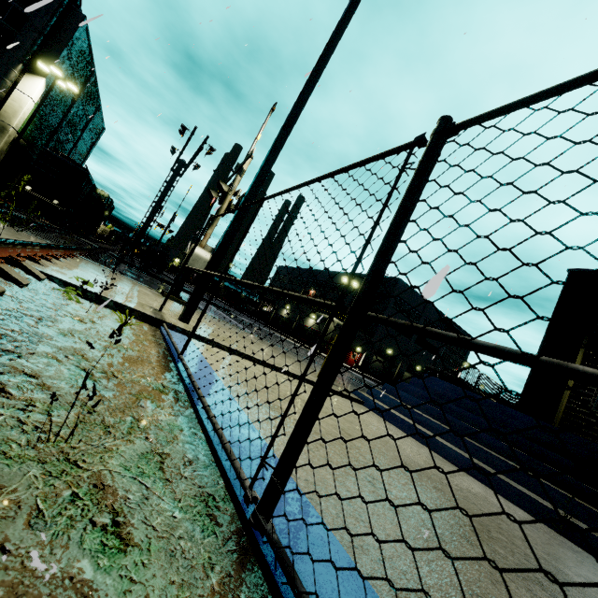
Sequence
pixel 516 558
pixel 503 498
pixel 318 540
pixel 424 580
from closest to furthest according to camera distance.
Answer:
pixel 318 540, pixel 424 580, pixel 516 558, pixel 503 498

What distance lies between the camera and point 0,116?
68.4 ft

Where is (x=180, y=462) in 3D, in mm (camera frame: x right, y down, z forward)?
(-628, 866, 1588)

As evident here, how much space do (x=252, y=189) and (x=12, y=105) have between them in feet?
89.1

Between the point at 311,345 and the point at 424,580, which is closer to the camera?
the point at 424,580

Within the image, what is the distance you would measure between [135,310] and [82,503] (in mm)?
3882

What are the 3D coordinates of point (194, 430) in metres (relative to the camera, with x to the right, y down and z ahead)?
(-0.70, 0.88, 2.01)

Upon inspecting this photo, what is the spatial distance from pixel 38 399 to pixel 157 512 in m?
0.90

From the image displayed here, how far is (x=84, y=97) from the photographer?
30859mm

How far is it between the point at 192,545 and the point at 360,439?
3.02 m

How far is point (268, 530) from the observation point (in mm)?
1237

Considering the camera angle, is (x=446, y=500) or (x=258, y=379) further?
(x=258, y=379)

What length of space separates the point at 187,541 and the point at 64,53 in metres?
33.4

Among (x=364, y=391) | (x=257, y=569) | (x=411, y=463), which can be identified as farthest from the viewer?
(x=364, y=391)

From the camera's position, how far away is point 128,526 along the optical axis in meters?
1.07

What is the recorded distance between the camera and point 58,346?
2266 mm

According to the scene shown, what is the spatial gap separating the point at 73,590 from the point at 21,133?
30.4 metres

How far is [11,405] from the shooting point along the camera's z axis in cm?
139

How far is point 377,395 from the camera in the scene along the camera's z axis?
7.64 metres

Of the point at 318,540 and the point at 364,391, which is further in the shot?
the point at 364,391

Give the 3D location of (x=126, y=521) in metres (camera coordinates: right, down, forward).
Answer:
(-0.62, 0.81, 1.08)

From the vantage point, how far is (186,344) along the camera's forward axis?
332 cm

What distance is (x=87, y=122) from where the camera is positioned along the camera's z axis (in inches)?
1403
